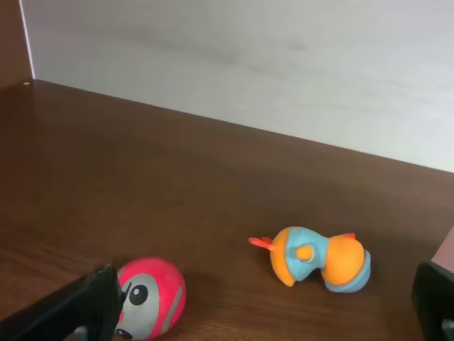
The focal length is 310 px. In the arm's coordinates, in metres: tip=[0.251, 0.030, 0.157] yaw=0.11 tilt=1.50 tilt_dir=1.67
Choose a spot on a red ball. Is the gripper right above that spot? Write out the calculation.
Red ball: at (150, 278)
Spot straight below the gripper: below the picture
Error right in the picture: about -0.064 m
Error up in the picture: about 0.084 m
Picture right, in the arm's axes = (cos(yaw), sin(yaw)) = (cos(0.11), sin(0.11)) = (0.994, 0.110)
Picture up, in the arm's axes = (-sin(yaw), cos(yaw)) = (-0.110, 0.994)
Move = error right * picture right + error up * picture up = -0.064 * (0.994, 0.110) + 0.084 * (-0.110, 0.994) = (-0.073, 0.076) m
Goal = tip + move = (0.251, 0.030) + (-0.073, 0.076) = (0.178, 0.106) m
Distance to move = sqrt((-0.073)^2 + 0.076^2) = 0.105 m
Lined up (within 0.02 m)? 0.105 >= 0.02, so no
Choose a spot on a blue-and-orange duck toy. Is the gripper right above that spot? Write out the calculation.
Blue-and-orange duck toy: at (304, 251)
Spot straight below the gripper: below the picture
Error right in the picture: about 0.055 m
Error up in the picture: about 0.142 m
Picture right, in the arm's axes = (cos(yaw), sin(yaw)) = (cos(0.11), sin(0.11)) = (0.994, 0.110)
Picture up, in the arm's axes = (-sin(yaw), cos(yaw)) = (-0.110, 0.994)
Move = error right * picture right + error up * picture up = 0.055 * (0.994, 0.110) + 0.142 * (-0.110, 0.994) = (0.039, 0.147) m
Goal = tip + move = (0.251, 0.030) + (0.039, 0.147) = (0.290, 0.177) m
Distance to move = sqrt(0.039^2 + 0.147^2) = 0.152 m
Lined up (within 0.02 m)? 0.152 >= 0.02, so no
